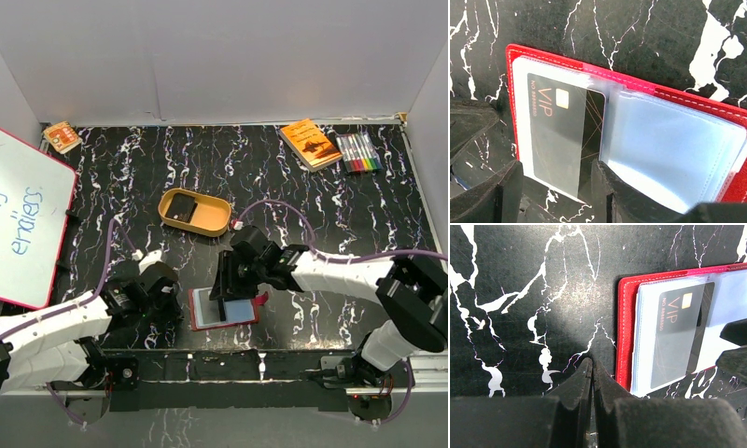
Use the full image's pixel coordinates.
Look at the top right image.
Under 0.017 m from my fingertips to the thin black credit card located at (x=557, y=129)? Write 1 for yes and 0 for no.
Answer: 0
